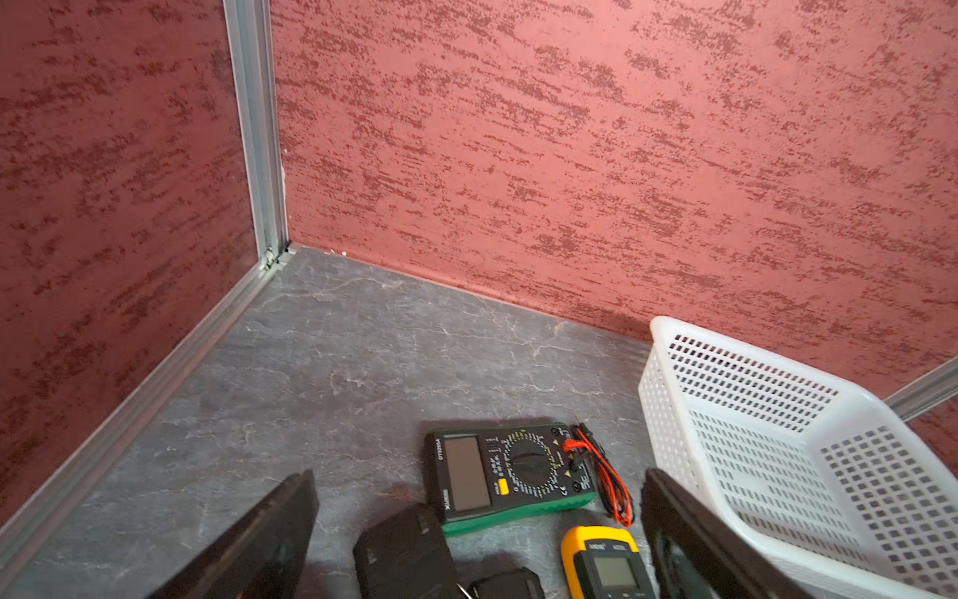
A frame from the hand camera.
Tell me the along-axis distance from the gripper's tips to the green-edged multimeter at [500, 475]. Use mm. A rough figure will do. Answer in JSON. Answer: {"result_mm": 155}
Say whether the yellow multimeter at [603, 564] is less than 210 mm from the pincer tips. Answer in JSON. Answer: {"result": false}
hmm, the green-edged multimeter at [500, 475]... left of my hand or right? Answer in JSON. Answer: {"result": "right"}
